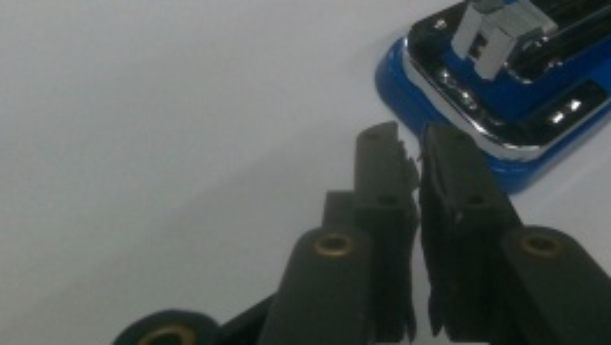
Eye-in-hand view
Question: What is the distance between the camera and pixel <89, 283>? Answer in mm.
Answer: 116 millimeters

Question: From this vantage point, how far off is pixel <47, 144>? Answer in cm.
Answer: 13.2 centimeters

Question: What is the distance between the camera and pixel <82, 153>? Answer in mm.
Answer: 132 millimeters

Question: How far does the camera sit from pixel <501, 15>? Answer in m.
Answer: 0.118 meters

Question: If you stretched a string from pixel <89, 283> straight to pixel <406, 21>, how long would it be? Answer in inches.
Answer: 4.8 inches

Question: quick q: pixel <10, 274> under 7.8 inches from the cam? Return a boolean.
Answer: true

